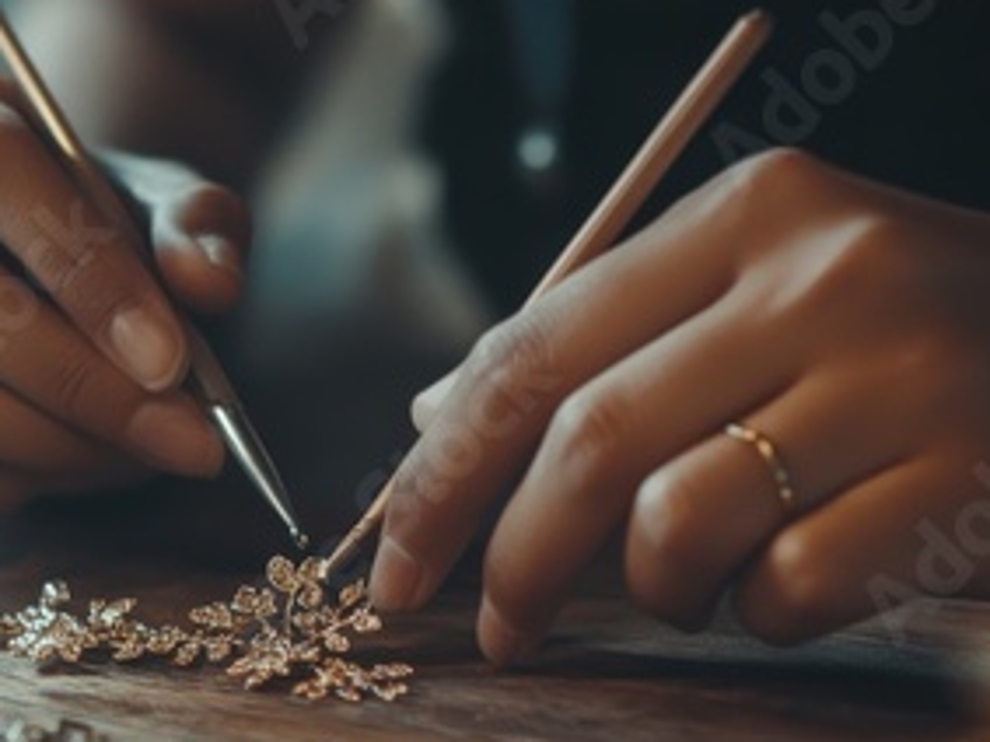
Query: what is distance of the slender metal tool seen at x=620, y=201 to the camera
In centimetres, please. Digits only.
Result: 54.1
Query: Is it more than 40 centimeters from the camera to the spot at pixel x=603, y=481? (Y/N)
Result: Y
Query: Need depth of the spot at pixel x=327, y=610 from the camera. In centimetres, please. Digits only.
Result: 53.5
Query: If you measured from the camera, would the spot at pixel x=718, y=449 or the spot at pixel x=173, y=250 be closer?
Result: spot at pixel x=718, y=449
